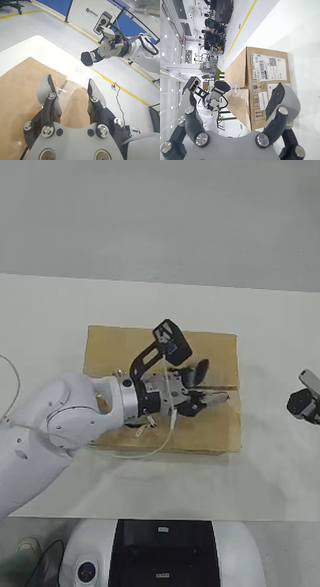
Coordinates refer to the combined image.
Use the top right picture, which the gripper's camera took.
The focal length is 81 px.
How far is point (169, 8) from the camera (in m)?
3.82
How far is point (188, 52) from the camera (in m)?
5.68
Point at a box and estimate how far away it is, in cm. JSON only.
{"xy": [271, 68], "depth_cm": 24.9}
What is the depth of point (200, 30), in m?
5.18
